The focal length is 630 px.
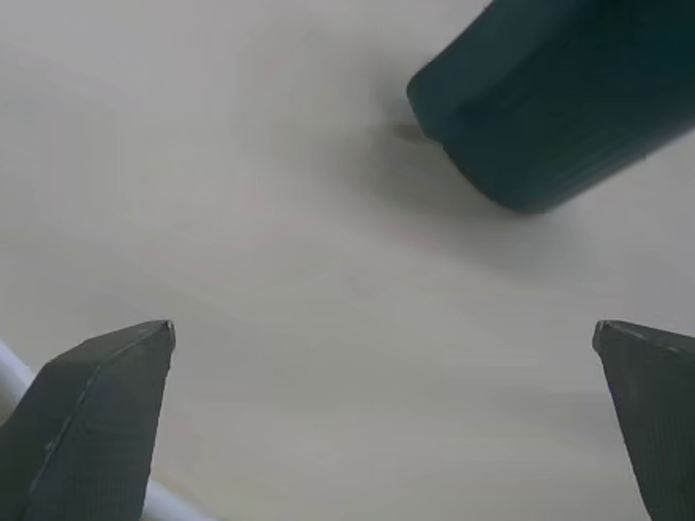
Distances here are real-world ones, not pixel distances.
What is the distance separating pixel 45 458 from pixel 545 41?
0.172 meters

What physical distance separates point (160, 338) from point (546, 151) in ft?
0.513

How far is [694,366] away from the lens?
0.076 metres

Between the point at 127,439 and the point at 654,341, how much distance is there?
7.3 cm

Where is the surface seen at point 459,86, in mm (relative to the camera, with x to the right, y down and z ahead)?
(36, -56, 204)

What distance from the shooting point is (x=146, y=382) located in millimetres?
90

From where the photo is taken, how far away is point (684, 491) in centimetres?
7.6

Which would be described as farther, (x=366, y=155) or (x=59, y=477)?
(x=366, y=155)

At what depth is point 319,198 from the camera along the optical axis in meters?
0.181

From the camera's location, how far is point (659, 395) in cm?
8.4

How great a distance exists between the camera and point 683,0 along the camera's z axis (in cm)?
16.9

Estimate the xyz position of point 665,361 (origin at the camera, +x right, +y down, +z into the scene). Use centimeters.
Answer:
(4.3, 1.4, 8.3)

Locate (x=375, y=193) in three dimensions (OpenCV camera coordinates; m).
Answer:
(0.009, -0.020, 0.192)

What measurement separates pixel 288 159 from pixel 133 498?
0.118 m

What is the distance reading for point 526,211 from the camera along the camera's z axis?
228 mm

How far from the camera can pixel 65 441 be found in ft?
0.204

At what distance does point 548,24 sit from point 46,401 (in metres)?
0.166

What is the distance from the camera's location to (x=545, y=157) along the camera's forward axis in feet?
0.698

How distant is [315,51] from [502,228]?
0.279 ft
